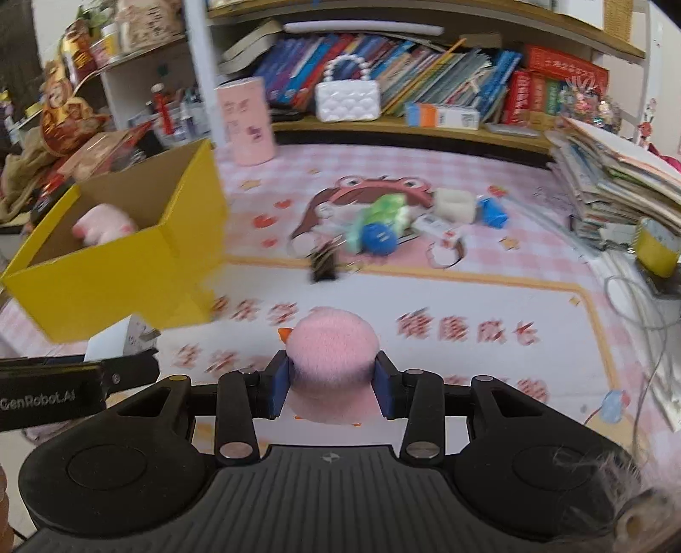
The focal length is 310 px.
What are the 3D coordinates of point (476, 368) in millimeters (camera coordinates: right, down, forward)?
(126, 72, 241)

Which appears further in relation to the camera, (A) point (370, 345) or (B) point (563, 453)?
(A) point (370, 345)

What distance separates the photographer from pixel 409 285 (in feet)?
1.03

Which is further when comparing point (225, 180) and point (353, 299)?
point (225, 180)

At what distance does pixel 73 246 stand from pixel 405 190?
0.50 metres

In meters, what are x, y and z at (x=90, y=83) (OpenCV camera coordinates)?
(-0.729, -0.612, 0.617)

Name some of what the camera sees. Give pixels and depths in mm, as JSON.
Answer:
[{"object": "pink cup", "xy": [247, 123], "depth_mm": 506}, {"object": "pink plush chick", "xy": [332, 348], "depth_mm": 124}, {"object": "box", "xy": [111, 272], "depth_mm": 234}, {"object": "charger", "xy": [116, 345], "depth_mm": 158}, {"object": "white purse", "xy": [347, 99], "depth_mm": 554}]

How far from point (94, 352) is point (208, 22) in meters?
0.67

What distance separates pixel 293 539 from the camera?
35 millimetres

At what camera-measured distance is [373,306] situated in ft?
0.99

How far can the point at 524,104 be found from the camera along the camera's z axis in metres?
0.52

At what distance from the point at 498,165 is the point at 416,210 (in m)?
0.26

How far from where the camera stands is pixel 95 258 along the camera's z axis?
0.22m

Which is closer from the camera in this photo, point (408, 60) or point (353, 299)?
point (353, 299)

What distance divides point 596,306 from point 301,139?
0.63 m

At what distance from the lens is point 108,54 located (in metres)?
0.57

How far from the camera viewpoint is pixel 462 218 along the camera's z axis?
0.38m

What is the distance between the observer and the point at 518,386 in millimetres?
222
